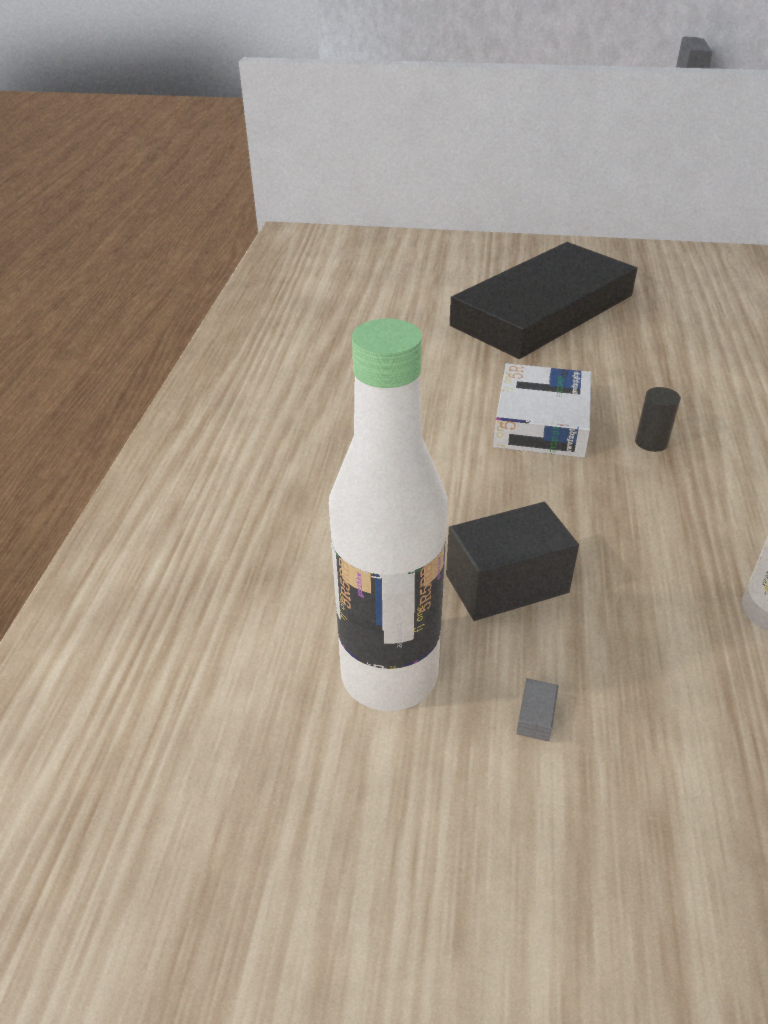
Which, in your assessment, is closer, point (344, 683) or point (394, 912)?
point (394, 912)

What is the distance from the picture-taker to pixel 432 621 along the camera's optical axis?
1.462 feet

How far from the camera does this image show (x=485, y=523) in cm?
53.3

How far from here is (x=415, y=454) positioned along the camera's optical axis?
380mm

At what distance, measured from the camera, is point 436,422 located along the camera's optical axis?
700 mm

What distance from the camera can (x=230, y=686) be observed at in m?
0.496

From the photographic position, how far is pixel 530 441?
2.167 ft

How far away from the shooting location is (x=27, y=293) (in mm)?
2843

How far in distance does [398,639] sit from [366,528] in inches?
3.13

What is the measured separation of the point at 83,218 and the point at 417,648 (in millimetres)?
3395

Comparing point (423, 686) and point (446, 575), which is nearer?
point (423, 686)

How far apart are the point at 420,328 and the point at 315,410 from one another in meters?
0.173

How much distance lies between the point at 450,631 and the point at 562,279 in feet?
1.494

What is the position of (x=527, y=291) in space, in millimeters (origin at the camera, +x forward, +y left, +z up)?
(809, -142, 218)

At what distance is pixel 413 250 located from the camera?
0.961m

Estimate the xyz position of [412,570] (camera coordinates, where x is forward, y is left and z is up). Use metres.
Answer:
(0.407, -0.014, -0.029)

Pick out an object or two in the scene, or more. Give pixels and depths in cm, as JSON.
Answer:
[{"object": "box", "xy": [544, 410], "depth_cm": 66.2}, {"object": "cylinder", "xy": [657, 419], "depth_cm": 64.6}]

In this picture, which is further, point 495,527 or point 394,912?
point 495,527
